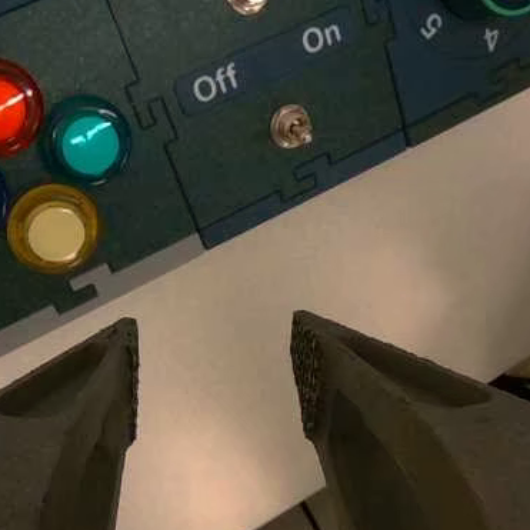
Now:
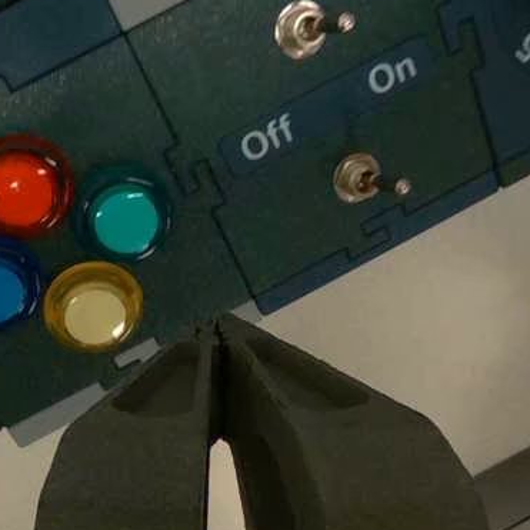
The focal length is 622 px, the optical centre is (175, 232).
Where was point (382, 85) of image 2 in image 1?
[313, 45]
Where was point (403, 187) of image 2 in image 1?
[329, 139]
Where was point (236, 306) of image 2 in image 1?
[182, 237]
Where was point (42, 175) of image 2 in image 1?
[15, 97]
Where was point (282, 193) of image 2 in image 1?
[226, 135]
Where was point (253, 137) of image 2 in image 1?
[204, 81]
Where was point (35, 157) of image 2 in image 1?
[9, 81]
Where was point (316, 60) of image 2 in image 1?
[259, 18]
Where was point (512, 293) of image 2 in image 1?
[414, 269]
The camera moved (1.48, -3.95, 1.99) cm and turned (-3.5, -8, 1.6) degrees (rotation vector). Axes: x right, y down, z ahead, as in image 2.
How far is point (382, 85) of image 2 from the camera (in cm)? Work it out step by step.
Match in image 1: (313, 45)
Lens distortion: small
Corrected for the turn = (313, 45) rotated by (3.5, 8, -1.6) degrees = (405, -12)
Parallax in y = -12 - 85 = -97 px
Pixels from centre = -12 - 232 = -244 px
Depth = (focal length * move down - pixels from centre * move ahead) / parallax = (622 * (-3.95) - (-244) * 1.99) / (-97) = (-2456.9 - (-485.56)) / (-97) = -1971.34 / (-97) = 20.3 cm
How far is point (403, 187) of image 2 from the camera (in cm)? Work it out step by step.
Match in image 1: (329, 139)
Lens distortion: small
Corrected for the turn = (329, 139) rotated by (3.5, 8, -1.6) degrees = (424, 89)
Parallax in y = 89 - 187 = -98 px
Pixels from centre = 89 - 232 = -143 px
Depth = (focal length * move down - pixels from centre * move ahead) / parallax = (622 * (-3.95) - (-143) * 1.99) / (-98) = (-2456.9 - (-284.57)) / (-98) = -2172.33 / (-98) = 22.2 cm
